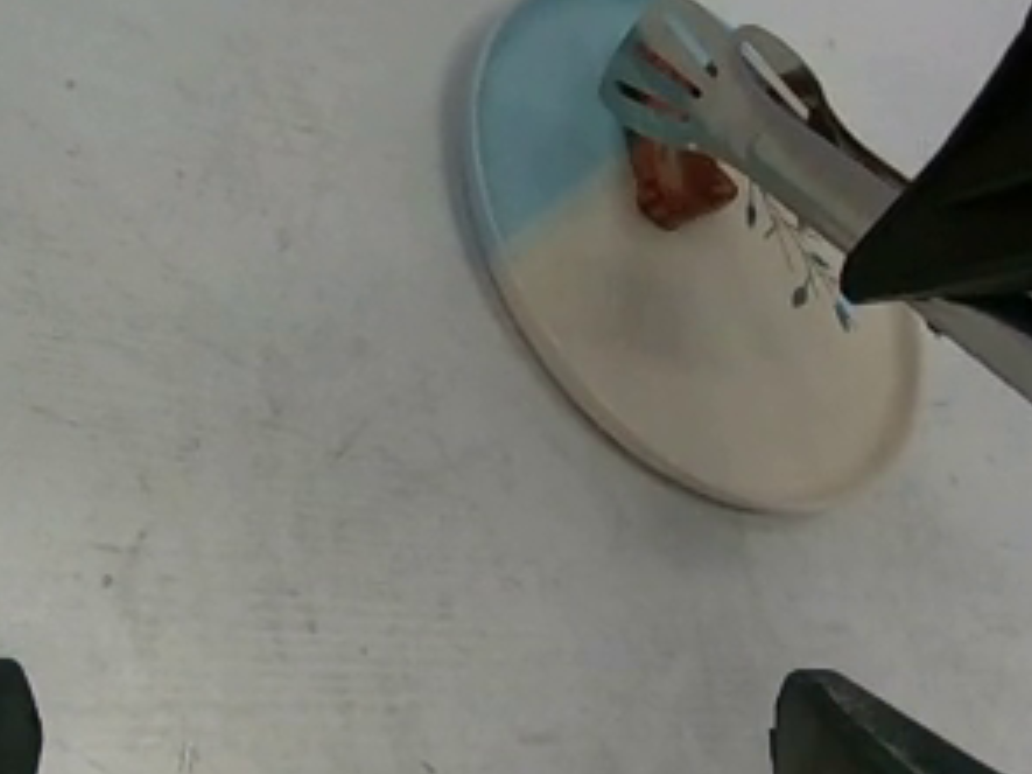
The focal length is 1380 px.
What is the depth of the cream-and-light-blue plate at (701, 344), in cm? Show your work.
Physical size ~ 19.6 cm
Opposite edges: (491, 36), (845, 492)
Size in the image = sqrt((845 - 491)**2 + (492 - 36)**2) = 577 px
Distance from the camera = focal length * physical size / size in the image = 1380 * 19.6 / 577 = 46.9 cm
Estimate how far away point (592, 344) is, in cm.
43.1
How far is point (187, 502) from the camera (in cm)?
34.0
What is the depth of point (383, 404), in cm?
38.6
